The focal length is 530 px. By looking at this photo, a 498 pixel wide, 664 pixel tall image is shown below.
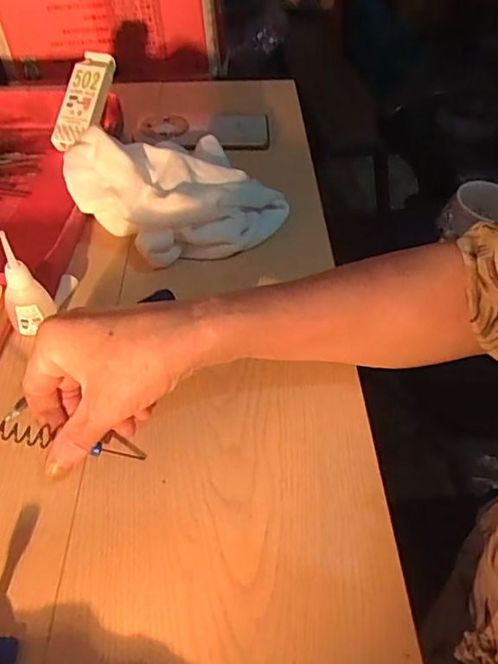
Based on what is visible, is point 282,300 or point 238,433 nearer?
point 282,300

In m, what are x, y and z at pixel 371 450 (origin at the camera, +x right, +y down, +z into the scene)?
(0.083, 0.081, 0.357)

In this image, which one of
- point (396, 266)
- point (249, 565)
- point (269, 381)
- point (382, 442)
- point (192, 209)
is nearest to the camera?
point (249, 565)

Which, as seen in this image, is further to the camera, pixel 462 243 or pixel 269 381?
pixel 269 381

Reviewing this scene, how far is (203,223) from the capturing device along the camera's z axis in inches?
18.76

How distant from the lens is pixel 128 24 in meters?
0.825

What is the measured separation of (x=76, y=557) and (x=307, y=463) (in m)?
0.154

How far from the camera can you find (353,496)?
1.103 ft

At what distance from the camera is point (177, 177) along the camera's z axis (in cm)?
47.5

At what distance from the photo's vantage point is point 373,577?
0.302 meters

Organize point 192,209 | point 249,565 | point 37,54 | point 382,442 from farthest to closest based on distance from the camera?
point 382,442 > point 37,54 > point 192,209 > point 249,565

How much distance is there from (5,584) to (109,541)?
0.059 metres

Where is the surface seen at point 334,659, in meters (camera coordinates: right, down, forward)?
(0.045, 0.172, 0.276)

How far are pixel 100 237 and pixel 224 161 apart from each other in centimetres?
14.4

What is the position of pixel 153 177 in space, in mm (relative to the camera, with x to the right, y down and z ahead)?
(-88, -143, 488)

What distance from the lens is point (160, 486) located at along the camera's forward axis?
0.339 m

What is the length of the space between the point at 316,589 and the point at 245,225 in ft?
1.070

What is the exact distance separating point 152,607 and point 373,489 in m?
0.150

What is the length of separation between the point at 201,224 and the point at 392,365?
212mm

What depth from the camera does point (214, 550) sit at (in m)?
0.313

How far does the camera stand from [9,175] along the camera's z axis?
0.572 m

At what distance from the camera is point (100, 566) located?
0.998ft

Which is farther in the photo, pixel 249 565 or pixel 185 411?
pixel 185 411
